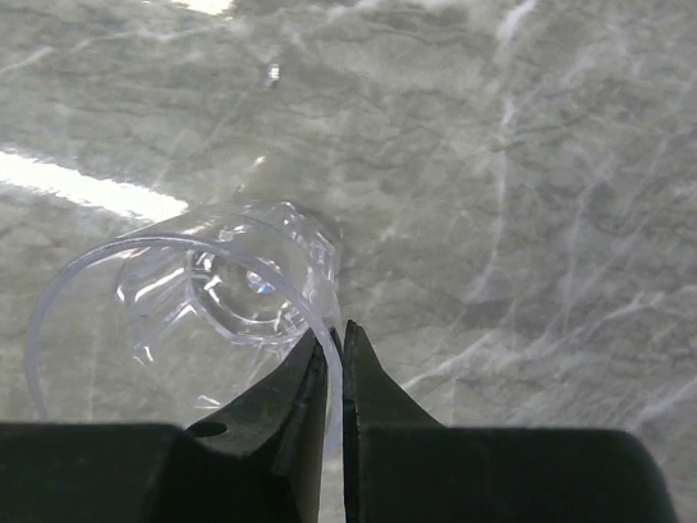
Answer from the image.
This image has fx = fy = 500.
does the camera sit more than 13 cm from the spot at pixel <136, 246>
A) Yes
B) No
A
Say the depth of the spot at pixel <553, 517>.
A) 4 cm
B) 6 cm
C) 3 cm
C
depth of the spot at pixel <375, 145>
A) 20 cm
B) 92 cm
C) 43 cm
A
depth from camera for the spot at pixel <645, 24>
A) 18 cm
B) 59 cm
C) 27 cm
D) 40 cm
A
